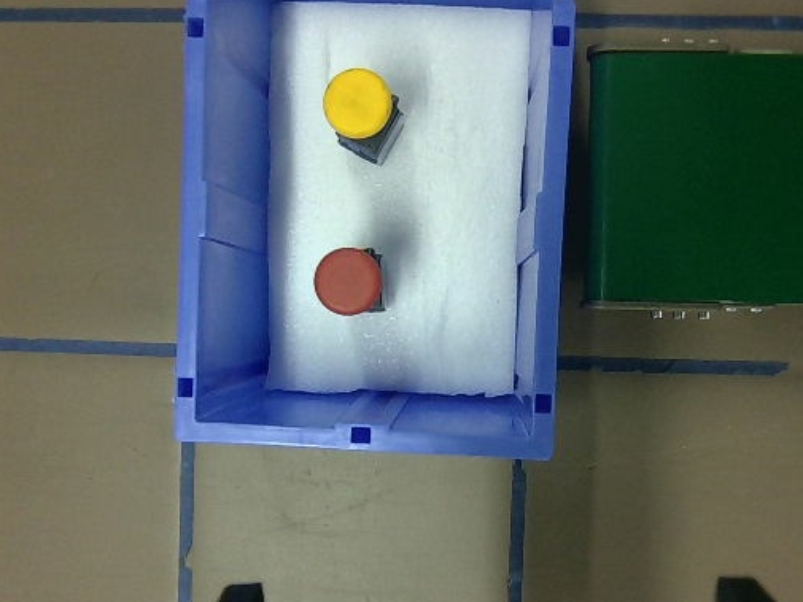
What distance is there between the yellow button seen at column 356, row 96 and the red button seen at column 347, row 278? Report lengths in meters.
0.103 m.
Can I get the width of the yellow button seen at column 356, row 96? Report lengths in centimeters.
3.9 cm.
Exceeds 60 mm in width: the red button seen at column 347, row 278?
No.
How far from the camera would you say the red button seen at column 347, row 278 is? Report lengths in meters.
0.416 m.
